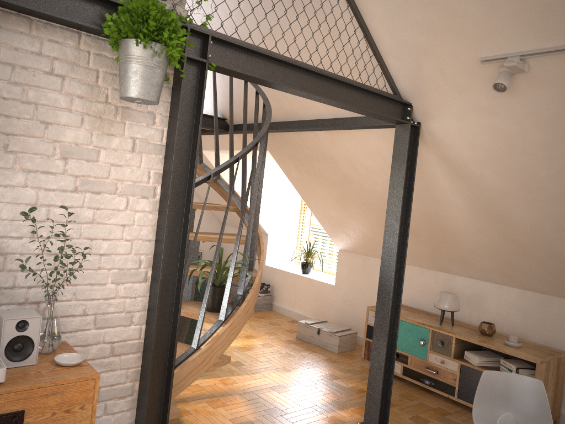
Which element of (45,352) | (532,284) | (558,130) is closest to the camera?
(45,352)

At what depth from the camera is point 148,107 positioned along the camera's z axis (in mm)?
2410

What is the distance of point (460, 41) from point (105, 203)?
228 centimetres

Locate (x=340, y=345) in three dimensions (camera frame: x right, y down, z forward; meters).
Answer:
(0.65, 1.76, 5.55)

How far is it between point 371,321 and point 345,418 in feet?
4.53

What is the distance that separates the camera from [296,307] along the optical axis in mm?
6869

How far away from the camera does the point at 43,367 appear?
187 centimetres

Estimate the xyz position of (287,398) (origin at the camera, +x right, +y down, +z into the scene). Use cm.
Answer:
(4, 176, 415)

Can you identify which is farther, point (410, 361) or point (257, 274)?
point (410, 361)

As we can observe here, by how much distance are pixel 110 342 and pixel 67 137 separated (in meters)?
1.00

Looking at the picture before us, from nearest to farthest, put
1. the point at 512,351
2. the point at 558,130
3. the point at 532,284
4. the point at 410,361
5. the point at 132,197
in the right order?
the point at 132,197 < the point at 558,130 < the point at 512,351 < the point at 532,284 < the point at 410,361

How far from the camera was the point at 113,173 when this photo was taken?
2319mm

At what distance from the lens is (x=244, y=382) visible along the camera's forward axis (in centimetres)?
440

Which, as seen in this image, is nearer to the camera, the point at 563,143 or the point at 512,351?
the point at 563,143

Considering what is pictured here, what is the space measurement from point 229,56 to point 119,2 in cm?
67

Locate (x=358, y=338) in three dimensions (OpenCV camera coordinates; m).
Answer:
(0.93, 1.80, 5.98)

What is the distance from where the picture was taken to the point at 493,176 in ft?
12.2

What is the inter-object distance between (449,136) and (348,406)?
2385 mm

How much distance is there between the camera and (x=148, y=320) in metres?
2.46

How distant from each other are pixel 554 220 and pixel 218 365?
267cm

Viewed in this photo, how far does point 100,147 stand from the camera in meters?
2.27

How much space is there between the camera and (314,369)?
4946 millimetres

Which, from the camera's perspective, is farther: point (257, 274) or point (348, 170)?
point (348, 170)
